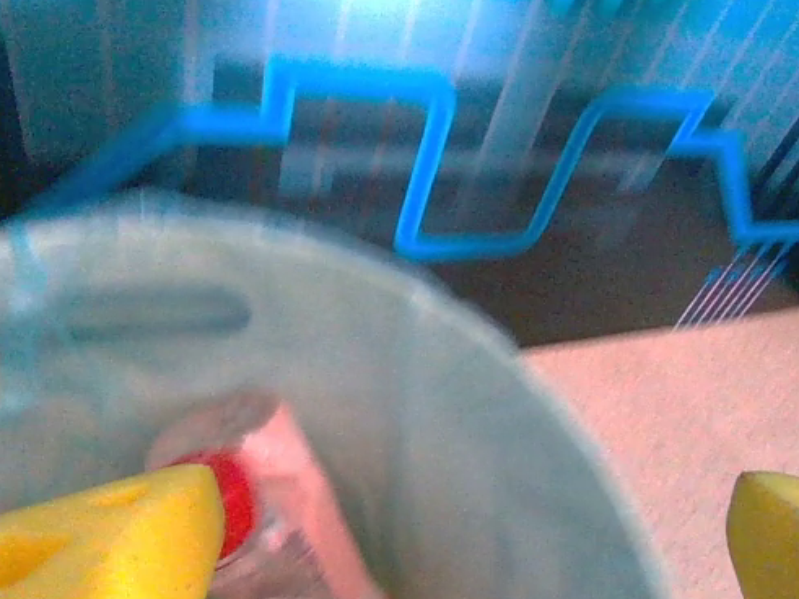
**Is the pink-labelled bottle at pixel x=288, y=552 less than 100 millimetres from the gripper's fingertips?
A) Yes
B) No**
B) No

